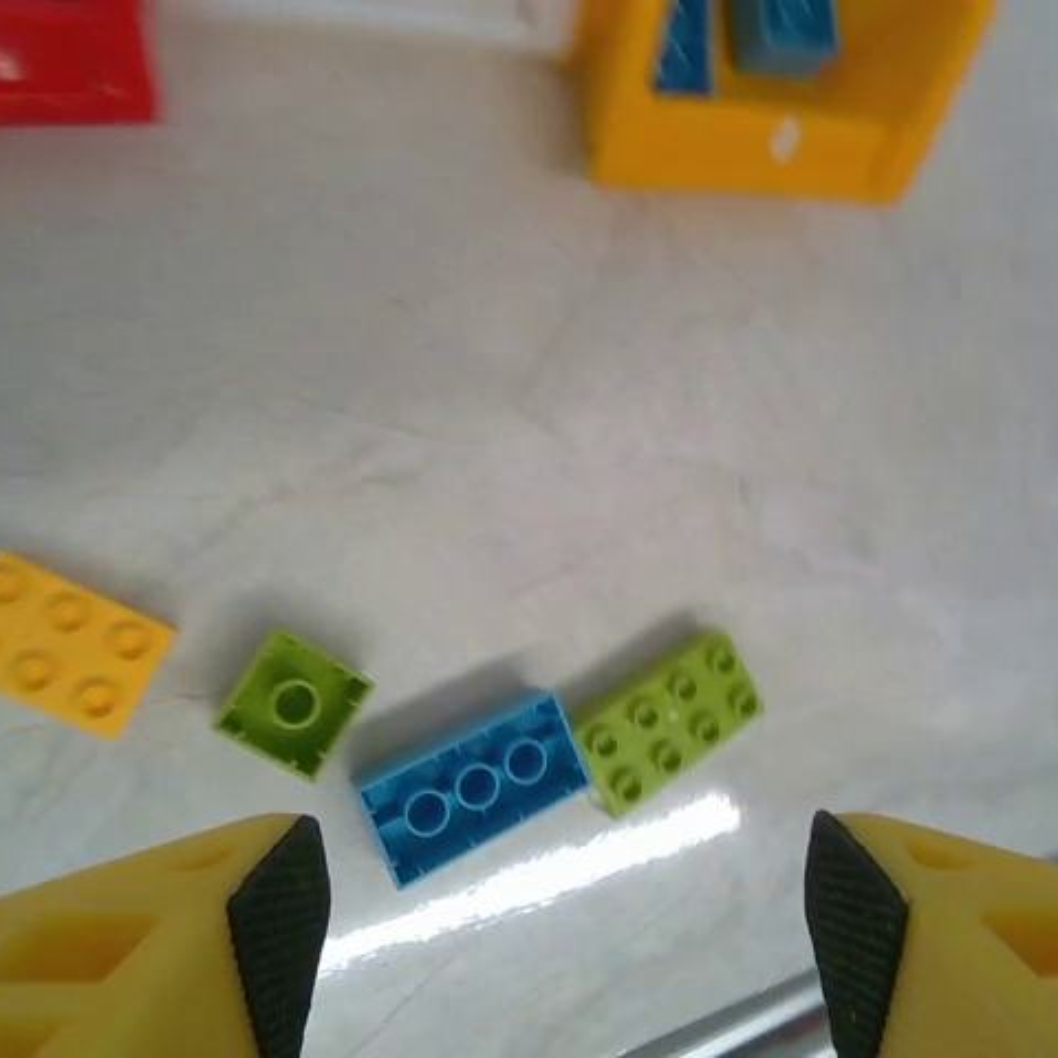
A grasp on the lime brick located at (668,719) requires a jaw opening of about 3 centimetres.
The depth at the yellow brick located at (51,640) is 22 centimetres.
In the depth comparison of the lime brick located at (668,719) and the small lime square, the closer one is the small lime square.
The estimated distance from the small lime square located at (294,704) to the yellow brick located at (51,640) is 6 centimetres.
Lengthwise, the lime brick located at (668,719) comes in at around 6 centimetres.
The blue brick located at (472,785) lies at roughly 26 centimetres from the camera.
